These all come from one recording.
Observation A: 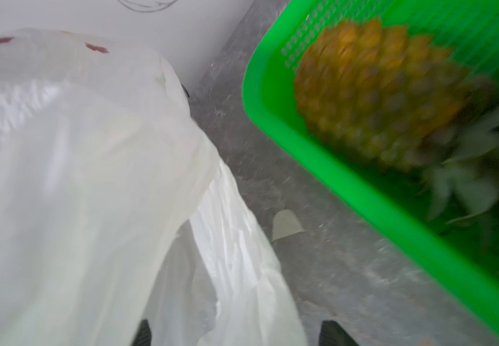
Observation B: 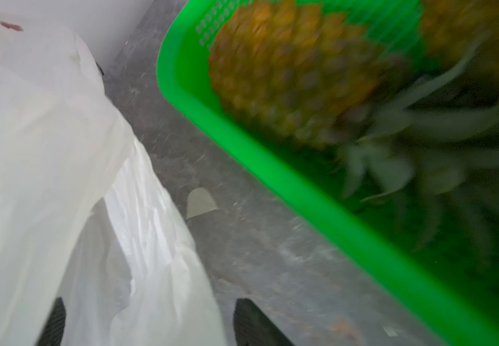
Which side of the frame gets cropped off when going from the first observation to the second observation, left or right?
left

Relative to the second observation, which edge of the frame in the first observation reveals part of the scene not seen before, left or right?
left

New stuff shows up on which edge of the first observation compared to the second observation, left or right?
left

